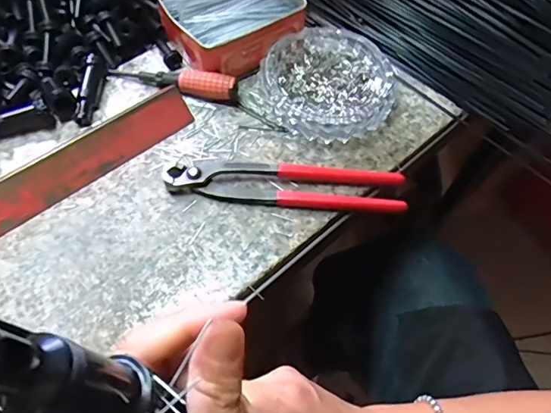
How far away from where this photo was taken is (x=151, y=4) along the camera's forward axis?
47.6 cm

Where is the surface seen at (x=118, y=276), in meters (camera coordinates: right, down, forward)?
(-0.119, 0.053, 0.350)

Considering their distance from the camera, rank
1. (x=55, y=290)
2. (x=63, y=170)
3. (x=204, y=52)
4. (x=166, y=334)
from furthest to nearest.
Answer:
(x=204, y=52)
(x=63, y=170)
(x=55, y=290)
(x=166, y=334)

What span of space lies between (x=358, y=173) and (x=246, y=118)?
11.8 cm

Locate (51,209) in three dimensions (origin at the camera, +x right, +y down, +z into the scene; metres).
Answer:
(-0.182, 0.002, 0.377)

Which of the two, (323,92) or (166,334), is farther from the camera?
(323,92)

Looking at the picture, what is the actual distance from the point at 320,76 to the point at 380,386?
0.32m

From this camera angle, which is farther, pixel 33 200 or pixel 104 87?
pixel 104 87

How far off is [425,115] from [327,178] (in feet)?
0.43

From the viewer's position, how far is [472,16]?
512mm

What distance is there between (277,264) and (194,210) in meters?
0.08

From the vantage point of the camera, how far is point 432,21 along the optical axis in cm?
51.5

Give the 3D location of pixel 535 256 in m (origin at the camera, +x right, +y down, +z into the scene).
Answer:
(0.718, 0.138, 1.276)

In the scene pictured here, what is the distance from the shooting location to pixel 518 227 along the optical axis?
124.0 cm

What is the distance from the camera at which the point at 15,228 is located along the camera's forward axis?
1.198 feet

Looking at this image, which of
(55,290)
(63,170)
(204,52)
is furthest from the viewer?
(204,52)

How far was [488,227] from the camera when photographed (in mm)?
1280

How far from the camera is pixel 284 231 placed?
1.237ft

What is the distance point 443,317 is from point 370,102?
23.6 cm

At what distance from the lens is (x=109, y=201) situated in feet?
1.25

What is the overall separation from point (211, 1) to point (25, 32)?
0.18 metres

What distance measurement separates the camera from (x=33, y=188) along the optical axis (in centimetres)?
37.0

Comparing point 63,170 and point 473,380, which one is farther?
point 473,380
